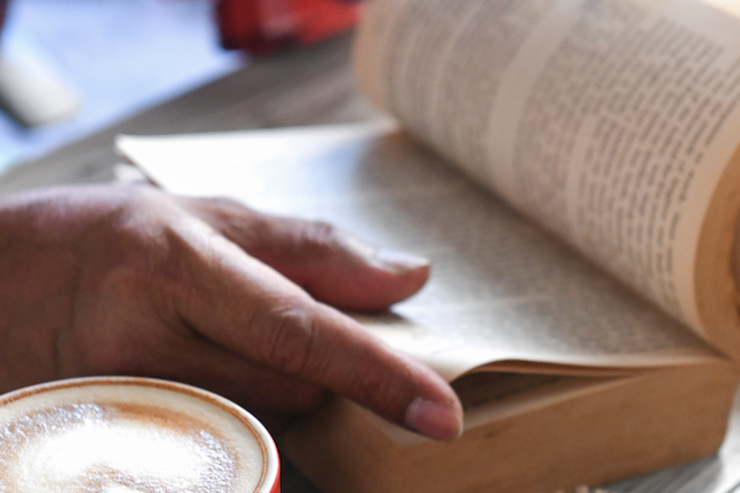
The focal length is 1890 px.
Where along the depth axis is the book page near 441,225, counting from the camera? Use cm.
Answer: It's roughly 57.3 cm from the lens.
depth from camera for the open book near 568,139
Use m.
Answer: Estimated at 0.547 m.
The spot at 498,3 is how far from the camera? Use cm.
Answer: Estimated at 59.6 cm.
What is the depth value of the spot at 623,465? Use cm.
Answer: About 50.6 cm from the camera.
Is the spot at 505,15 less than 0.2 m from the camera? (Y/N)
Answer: N
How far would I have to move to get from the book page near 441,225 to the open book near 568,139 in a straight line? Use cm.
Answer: Just about 5.1 cm.
